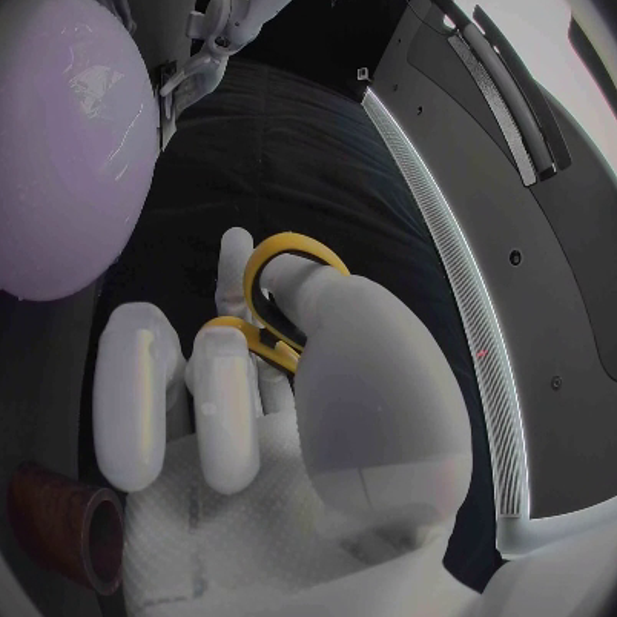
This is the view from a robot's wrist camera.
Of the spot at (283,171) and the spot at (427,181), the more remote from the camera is the spot at (427,181).
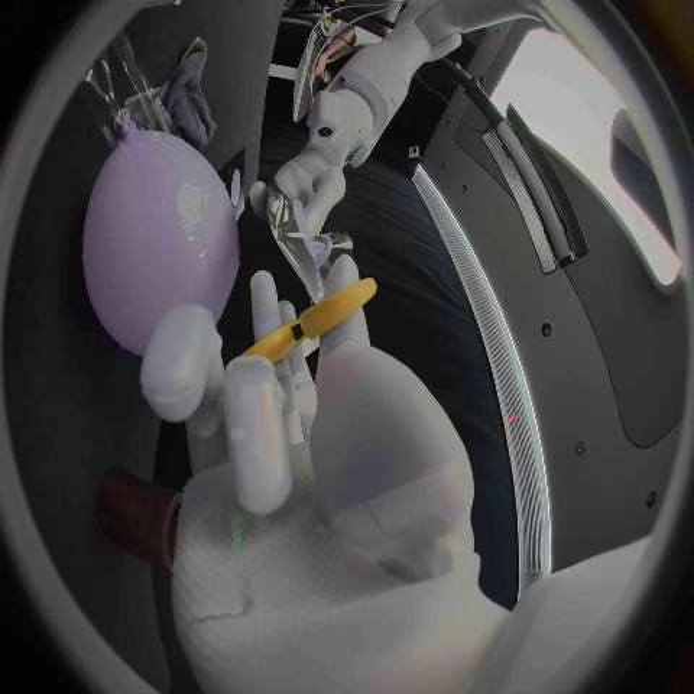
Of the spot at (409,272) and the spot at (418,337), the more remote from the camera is the spot at (409,272).
